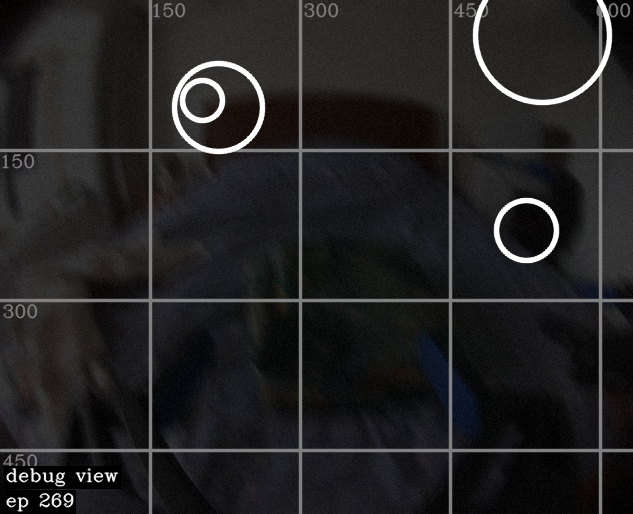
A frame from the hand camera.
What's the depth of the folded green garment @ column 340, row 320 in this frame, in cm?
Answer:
The camera is 26.8 cm from the folded green garment @ column 340, row 320.
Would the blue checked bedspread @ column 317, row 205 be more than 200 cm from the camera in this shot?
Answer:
Nope
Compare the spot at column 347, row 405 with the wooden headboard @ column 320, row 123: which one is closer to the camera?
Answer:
The nearer one is the spot at column 347, row 405.
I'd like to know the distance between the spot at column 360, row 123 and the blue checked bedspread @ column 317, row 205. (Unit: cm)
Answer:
The distance is about 102.0 cm.
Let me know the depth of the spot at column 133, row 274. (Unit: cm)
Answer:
Its depth is about 45.0 cm.
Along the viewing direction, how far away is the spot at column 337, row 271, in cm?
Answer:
34.8 cm.
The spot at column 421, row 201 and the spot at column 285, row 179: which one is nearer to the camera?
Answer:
The spot at column 421, row 201 is closer to the camera.
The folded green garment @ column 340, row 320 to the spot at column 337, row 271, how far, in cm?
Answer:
That's roughly 9.6 cm.
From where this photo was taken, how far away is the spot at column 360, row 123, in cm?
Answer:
It's roughly 155.5 cm from the lens.
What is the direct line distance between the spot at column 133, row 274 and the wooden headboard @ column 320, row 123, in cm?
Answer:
157.8 cm
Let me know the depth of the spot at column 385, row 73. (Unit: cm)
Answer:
About 141.3 cm.
